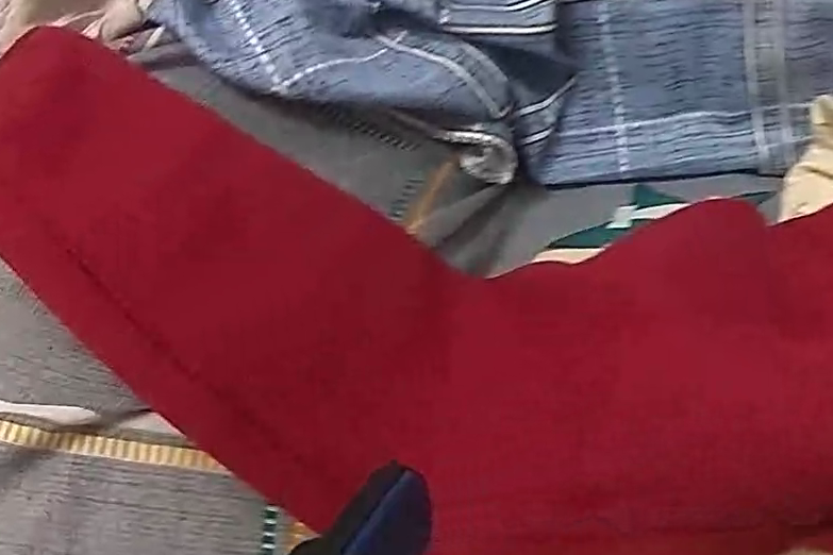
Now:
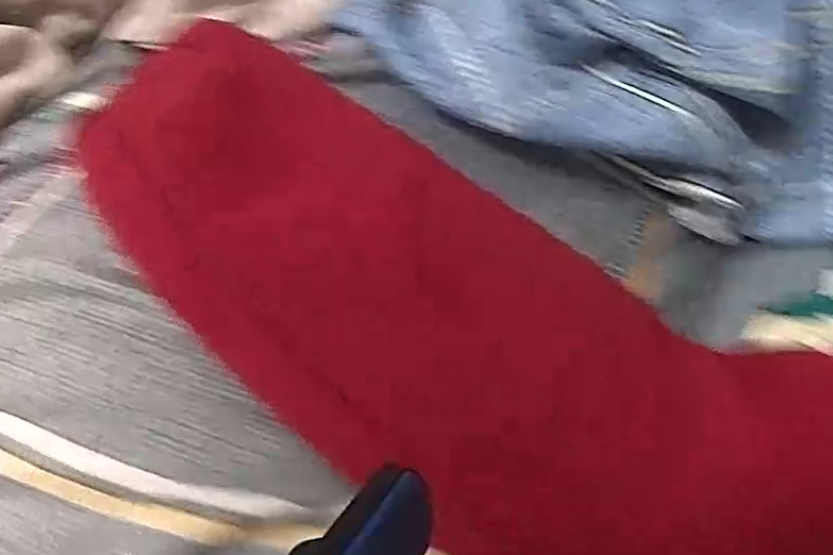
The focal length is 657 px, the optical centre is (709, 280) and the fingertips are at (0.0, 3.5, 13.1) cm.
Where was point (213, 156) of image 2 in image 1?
[45, 142]
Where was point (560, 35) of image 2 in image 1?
[340, 8]
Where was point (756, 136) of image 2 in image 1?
[533, 83]
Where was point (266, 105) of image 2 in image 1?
[88, 95]
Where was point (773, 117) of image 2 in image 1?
[551, 64]
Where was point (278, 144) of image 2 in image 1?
[98, 127]
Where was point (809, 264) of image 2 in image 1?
[595, 199]
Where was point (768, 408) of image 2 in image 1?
[534, 330]
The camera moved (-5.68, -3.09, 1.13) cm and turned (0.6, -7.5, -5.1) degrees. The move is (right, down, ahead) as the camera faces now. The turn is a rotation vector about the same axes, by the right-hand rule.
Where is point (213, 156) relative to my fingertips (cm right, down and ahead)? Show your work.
In image 1: (45, 142)
Lens distortion: too large to triangulate
Depth ≈ 14.4 cm
Right of the camera ≈ -14.0 cm
Down from the camera ≈ -3.5 cm
Offset = (right, down, depth) − fingertips = (-14.0, -3.5, 14.4) − (0.0, 3.5, 13.1) = (-14.0, -7.0, 1.3) cm
Between the fingers? no
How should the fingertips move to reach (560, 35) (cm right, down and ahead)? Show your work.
In image 1: (340, 8)
Lens distortion: too large to triangulate
Depth ≈ 24.3 cm
Right of the camera ≈ -5.9 cm
Down from the camera ≈ -9.7 cm
Offset = (right, down, depth) − fingertips = (-5.9, -9.7, 24.3) − (0.0, 3.5, 13.1) = (-5.9, -13.2, 11.2) cm
Between the fingers? no
